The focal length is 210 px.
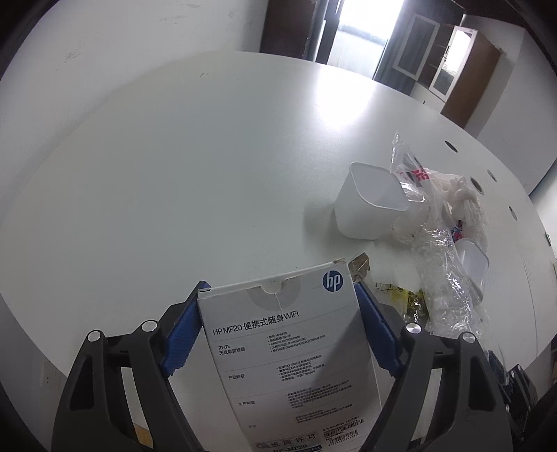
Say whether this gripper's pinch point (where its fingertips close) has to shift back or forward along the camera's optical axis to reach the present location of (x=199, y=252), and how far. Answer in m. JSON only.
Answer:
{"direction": "forward", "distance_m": 0.039}

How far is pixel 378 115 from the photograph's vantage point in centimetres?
42.4

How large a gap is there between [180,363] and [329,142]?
31.3 centimetres

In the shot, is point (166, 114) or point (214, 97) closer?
point (166, 114)

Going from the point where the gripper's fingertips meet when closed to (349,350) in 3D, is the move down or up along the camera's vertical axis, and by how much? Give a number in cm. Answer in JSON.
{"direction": "down", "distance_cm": 2.2}

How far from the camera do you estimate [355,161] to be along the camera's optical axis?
0.280 meters

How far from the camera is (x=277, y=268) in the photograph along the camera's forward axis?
0.565ft

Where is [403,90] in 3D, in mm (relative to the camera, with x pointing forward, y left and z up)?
(2173, -1719, 1962)

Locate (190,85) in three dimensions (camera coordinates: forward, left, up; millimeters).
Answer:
(376, 209, 333)

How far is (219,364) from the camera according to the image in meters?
0.079

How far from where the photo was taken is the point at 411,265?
0.194m

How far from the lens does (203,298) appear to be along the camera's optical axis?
3.50 inches

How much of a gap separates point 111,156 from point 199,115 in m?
0.153

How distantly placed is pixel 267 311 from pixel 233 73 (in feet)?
1.956

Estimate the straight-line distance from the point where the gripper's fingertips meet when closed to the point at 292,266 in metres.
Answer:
0.047

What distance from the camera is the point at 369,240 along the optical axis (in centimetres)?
20.1

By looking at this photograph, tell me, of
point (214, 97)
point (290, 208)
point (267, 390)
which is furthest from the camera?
point (214, 97)

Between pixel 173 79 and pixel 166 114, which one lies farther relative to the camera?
pixel 173 79

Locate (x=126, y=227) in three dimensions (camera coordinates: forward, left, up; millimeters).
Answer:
(168, 151, 3)

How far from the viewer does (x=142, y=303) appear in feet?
0.445

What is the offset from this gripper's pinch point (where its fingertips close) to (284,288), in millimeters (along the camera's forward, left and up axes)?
(-38, -1, 9)

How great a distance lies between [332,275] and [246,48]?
2.000 metres

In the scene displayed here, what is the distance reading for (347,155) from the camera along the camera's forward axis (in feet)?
0.929

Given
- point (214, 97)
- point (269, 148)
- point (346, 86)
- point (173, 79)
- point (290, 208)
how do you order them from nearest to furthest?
point (290, 208) < point (269, 148) < point (214, 97) < point (173, 79) < point (346, 86)

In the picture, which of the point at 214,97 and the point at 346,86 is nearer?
the point at 214,97

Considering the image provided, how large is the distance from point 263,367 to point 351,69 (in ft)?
11.749
